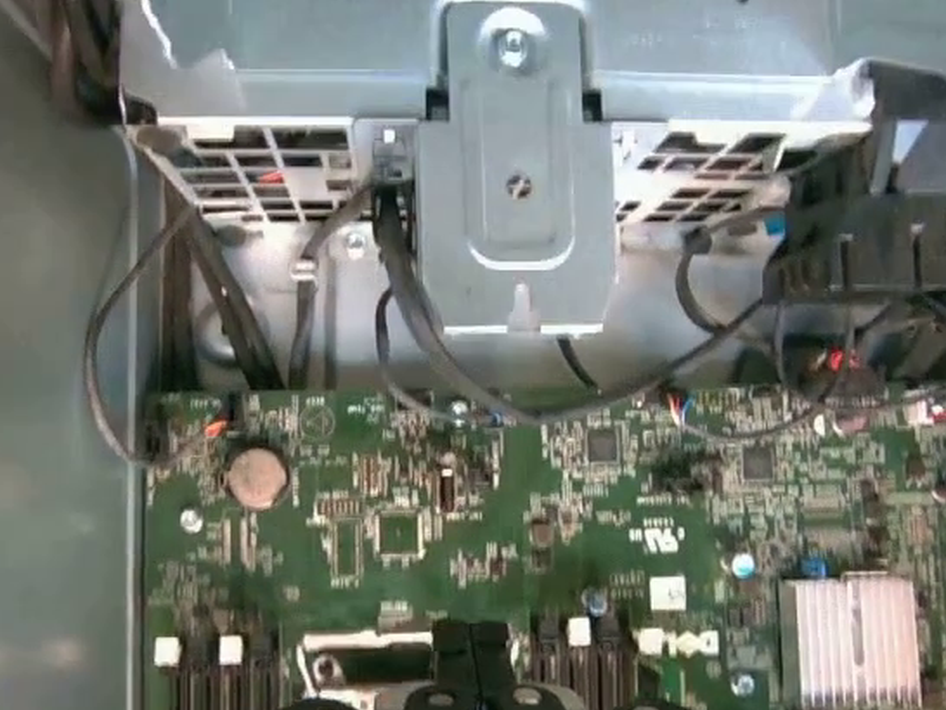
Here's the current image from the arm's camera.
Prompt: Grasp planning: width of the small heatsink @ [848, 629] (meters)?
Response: Looks like 0.047 meters.

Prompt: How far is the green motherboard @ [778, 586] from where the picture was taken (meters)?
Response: 0.248 meters, roughly.

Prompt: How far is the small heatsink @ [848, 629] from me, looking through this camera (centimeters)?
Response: 23.8 centimeters.

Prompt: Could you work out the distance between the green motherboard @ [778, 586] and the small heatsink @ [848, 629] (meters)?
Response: They're about 0.025 meters apart.

